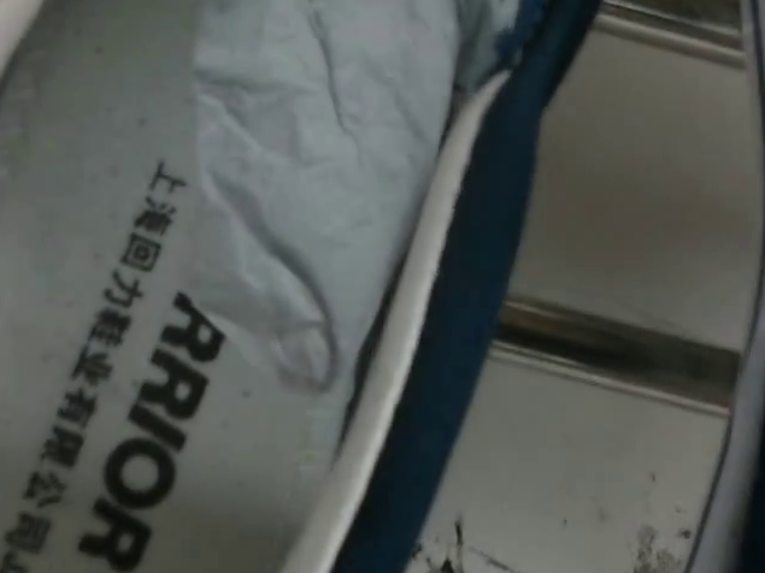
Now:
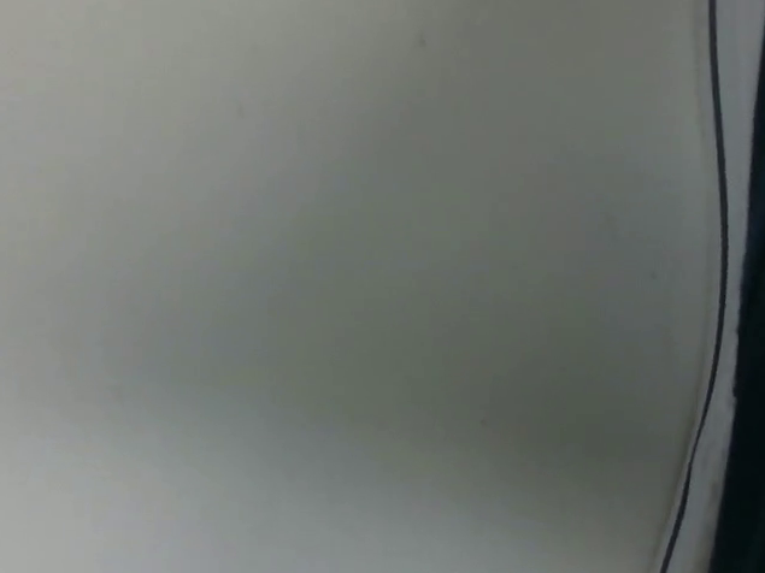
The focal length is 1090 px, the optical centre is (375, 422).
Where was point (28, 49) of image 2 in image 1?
out of view
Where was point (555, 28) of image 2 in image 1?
out of view
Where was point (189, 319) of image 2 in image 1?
out of view
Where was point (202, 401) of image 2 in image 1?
out of view
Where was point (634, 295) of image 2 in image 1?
out of view
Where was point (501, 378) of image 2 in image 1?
out of view
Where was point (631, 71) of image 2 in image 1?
out of view
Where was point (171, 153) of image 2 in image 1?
out of view
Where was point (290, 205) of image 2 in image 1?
out of view
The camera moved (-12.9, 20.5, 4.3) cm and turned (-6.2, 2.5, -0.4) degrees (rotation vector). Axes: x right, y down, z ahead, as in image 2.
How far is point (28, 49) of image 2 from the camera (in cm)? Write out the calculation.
Match in image 1: out of view, so can't triangulate
Estimated depth ≈ 17.4 cm
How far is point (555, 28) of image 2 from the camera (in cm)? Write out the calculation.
Match in image 1: out of view, so can't triangulate
Estimated depth ≈ 18.2 cm
